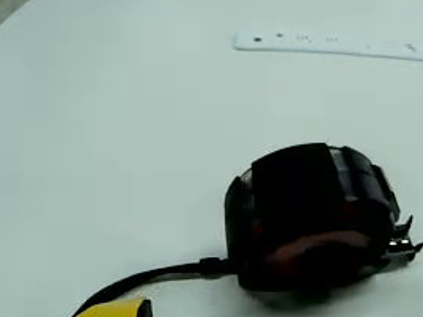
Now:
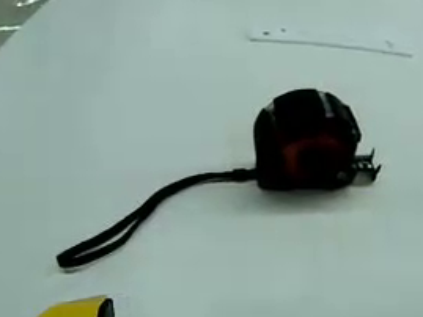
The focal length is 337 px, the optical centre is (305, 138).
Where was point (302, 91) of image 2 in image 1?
[303, 149]
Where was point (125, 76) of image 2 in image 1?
[73, 107]
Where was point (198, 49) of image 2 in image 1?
[170, 65]
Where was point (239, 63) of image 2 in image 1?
[220, 83]
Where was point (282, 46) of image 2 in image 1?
[278, 56]
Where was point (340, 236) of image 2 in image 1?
out of view
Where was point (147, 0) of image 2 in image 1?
[118, 6]
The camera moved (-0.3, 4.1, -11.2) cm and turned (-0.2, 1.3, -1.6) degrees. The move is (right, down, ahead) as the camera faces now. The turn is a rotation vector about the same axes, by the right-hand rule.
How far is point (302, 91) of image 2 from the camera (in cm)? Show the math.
Same point in image 1: (303, 149)
Lens distortion: small
Without the rotation = (303, 149) rotated by (0.2, -1.3, 1.6) degrees = (295, 148)
Disparity in y = 148 − 91 = 57 px
Pixels from centre = 148 − 138 = 10 px
Depth = (focal length × move down − pixels from centre × move ahead) / disparity = (337 × 4.1 − 10 × (-11.2)) / 57 = (1381.7 − (-112)) / 57 = 1493.7 / 57 = 26.2 cm
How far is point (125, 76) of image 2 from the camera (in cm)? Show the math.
Same point in image 1: (73, 107)
Lens distortion: too large to triangulate
Estimated depth ≈ 38.0 cm
